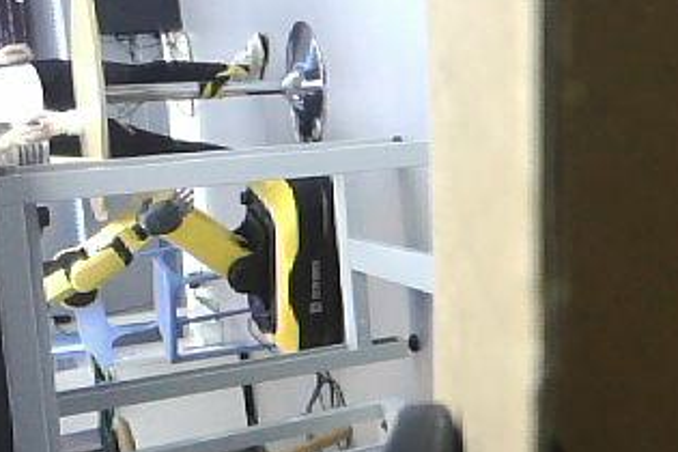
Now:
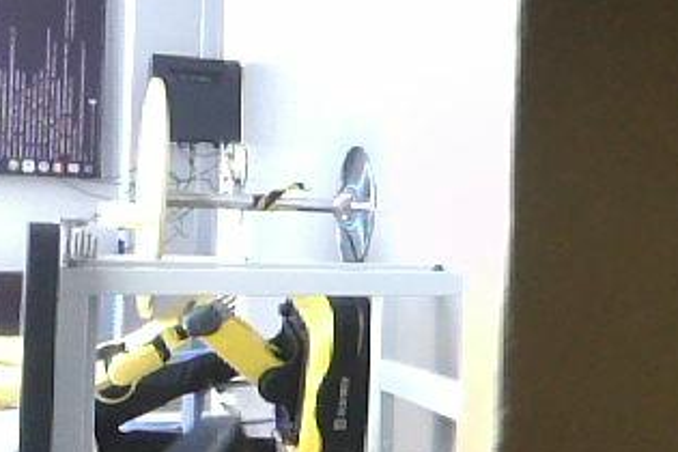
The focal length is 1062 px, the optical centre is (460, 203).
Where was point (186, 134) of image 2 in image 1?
[123, 26]
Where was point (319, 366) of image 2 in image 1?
[288, 252]
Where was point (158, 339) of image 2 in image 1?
[116, 241]
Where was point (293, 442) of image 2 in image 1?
[271, 329]
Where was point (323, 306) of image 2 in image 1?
[285, 190]
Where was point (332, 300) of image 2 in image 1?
[293, 183]
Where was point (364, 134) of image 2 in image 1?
[308, 9]
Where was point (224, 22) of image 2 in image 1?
out of view
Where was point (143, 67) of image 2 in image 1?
out of view
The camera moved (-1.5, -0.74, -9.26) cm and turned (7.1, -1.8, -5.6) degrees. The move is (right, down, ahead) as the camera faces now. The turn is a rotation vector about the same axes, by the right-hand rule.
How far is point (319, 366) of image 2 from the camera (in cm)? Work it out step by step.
Match in image 1: (288, 252)
Lens distortion: small
Without the rotation = (288, 252) rotated by (-7.1, 1.8, 5.6) degrees = (310, 369)
Disparity in x = 310 − 319 = -9 px, too small to triangulate
Depth by eye ≈ 329.1 cm
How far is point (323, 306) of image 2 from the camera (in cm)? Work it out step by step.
Match in image 1: (285, 190)
Lens distortion: small
Without the rotation = (285, 190) rotated by (-7.1, 1.8, 5.6) degrees = (314, 306)
Disparity in x = 314 − 323 = -9 px, too small to triangulate
Depth by eye ≈ 335.8 cm
